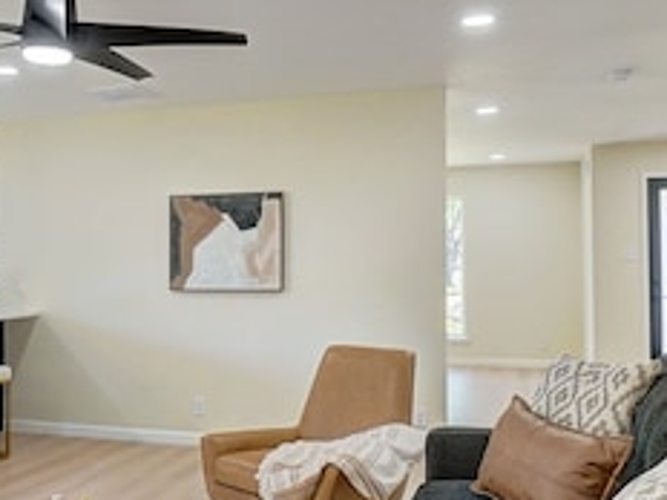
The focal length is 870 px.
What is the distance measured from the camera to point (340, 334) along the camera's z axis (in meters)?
5.88

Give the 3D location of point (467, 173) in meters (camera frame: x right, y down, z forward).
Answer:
(1.51, -0.91, 10.69)

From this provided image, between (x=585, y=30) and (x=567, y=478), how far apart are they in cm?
257

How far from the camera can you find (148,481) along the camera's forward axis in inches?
199

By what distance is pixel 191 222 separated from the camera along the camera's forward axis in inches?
240

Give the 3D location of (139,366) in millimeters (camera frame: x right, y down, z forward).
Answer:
(-1432, 846, 6227)

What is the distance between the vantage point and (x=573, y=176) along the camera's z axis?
34.1ft

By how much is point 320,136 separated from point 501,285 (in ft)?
17.1

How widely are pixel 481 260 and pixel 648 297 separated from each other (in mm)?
2413

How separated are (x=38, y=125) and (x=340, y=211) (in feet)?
8.23

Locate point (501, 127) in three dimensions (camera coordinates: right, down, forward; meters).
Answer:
(1.37, -1.04, 7.66)

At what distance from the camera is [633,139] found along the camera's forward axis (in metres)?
8.62

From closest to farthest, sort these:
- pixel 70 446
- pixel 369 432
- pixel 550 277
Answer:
pixel 369 432, pixel 70 446, pixel 550 277

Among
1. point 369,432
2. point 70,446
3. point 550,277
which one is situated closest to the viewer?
point 369,432

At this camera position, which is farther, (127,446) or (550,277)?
(550,277)

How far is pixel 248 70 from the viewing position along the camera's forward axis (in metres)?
5.07

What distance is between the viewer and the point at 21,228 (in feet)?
21.4

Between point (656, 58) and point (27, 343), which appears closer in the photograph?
point (656, 58)

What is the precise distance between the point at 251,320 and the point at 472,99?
2.18 m

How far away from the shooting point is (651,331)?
337 inches

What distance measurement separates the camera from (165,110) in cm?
619

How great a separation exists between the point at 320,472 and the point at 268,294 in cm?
274

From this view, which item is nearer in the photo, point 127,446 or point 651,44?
point 651,44
